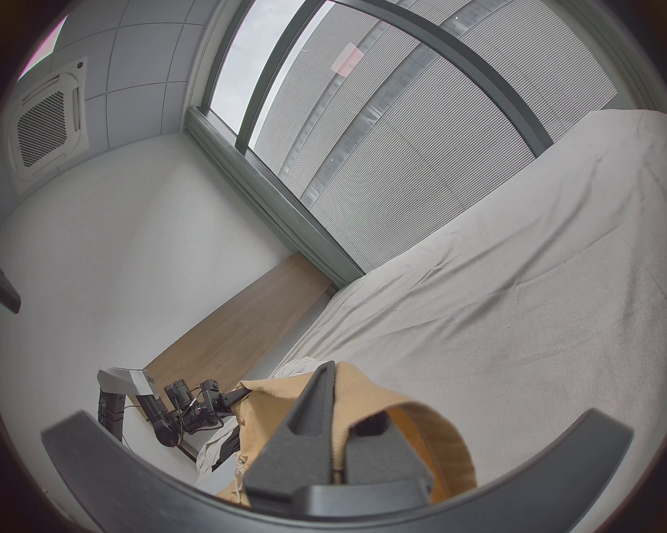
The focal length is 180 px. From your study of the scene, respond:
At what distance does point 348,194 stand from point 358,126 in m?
0.440

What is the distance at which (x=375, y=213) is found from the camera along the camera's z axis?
1.150 m

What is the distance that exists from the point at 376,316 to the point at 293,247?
1093 mm

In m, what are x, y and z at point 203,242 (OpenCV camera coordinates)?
(-0.933, -0.173, 1.165)

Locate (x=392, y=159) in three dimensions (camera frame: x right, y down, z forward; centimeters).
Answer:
(33.6, -60.8, 93.6)

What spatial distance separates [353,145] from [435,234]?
2.357 ft

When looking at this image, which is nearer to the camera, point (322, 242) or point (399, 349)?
point (399, 349)

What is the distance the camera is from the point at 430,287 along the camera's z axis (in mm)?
479

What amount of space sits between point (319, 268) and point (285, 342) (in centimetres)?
62.5

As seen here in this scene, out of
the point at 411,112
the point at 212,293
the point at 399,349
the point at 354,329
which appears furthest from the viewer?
the point at 212,293

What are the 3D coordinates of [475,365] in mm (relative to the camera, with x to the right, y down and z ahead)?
(201, 140, 202)

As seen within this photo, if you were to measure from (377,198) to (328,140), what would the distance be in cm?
50.5

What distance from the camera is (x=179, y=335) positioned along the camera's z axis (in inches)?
32.32

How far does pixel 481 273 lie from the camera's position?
33.9cm

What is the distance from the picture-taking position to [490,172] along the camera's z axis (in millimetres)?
693

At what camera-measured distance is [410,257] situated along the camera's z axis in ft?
2.744

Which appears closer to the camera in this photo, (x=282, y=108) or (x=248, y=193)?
(x=282, y=108)

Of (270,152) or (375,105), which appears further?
(270,152)

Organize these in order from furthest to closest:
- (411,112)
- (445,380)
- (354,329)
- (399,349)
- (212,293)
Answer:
(212,293)
(411,112)
(354,329)
(399,349)
(445,380)

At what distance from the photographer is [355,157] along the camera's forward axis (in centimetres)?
104.2

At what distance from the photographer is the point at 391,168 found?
968 mm

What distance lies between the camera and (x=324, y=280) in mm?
1474

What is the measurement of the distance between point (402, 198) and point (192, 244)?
142.4 centimetres
